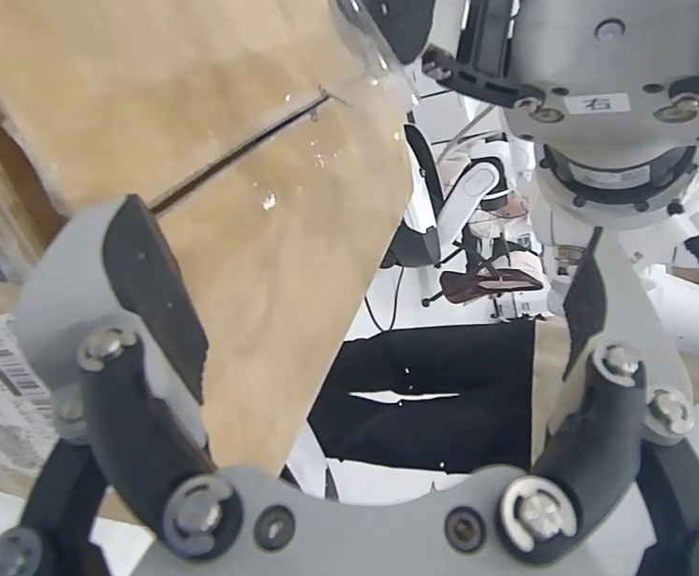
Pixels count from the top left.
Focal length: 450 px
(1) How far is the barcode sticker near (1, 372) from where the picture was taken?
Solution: approx. 0.157 m
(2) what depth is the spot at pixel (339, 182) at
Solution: approx. 0.249 m
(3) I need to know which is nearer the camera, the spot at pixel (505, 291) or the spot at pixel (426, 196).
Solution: the spot at pixel (426, 196)
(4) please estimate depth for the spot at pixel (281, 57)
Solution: approx. 0.197 m
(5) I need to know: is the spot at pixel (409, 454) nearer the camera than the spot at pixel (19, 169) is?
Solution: no
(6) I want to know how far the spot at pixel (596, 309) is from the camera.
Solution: approx. 0.099 m
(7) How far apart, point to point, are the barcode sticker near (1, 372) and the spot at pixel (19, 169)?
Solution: approx. 0.085 m
